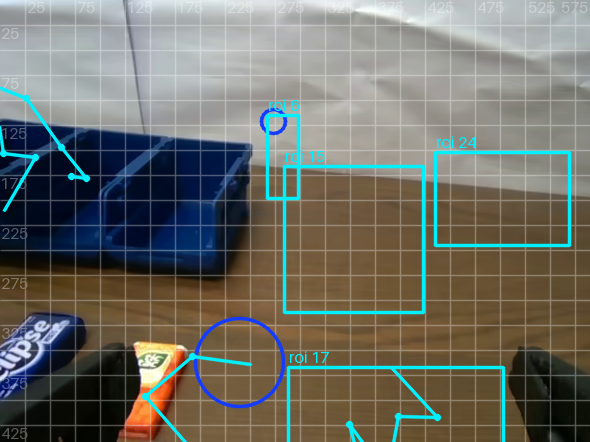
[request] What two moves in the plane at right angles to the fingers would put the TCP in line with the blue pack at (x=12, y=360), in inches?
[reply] 7.8 inches to the left, 4.7 inches down
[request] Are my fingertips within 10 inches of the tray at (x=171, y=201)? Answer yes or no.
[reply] no
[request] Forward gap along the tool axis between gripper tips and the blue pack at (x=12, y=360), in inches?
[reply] 4.0 inches
